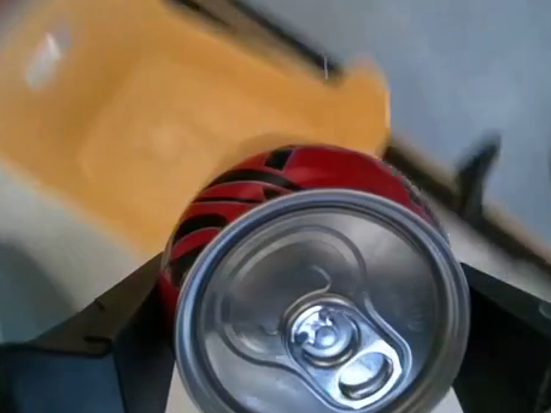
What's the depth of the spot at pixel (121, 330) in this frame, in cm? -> 7.0 centimeters
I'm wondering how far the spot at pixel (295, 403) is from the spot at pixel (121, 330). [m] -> 0.038 meters
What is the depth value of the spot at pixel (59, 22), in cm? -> 30.2 centimeters
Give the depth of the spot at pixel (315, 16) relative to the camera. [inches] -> 16.9 inches
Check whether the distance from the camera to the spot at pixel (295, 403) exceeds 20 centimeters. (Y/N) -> N
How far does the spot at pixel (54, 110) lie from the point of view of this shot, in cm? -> 33.0 centimeters
